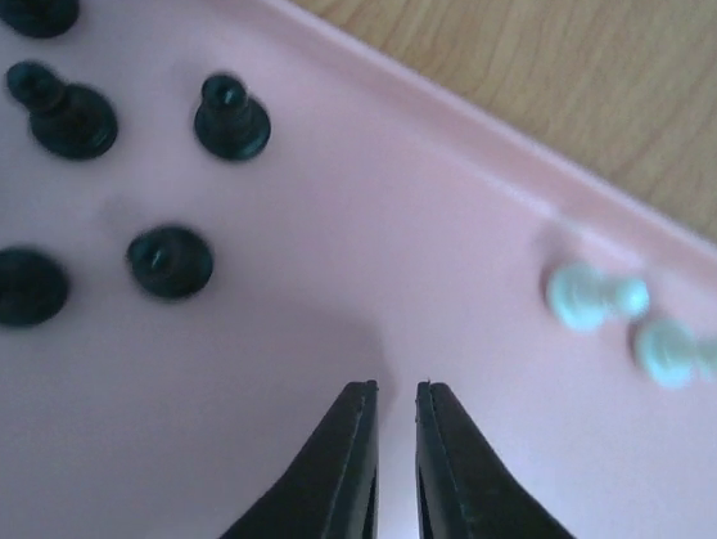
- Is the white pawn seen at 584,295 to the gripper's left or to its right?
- Confirmed: right.
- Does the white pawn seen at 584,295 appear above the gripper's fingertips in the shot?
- Yes.
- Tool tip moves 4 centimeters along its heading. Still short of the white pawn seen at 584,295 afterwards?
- no
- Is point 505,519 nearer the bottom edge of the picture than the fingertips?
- Yes.
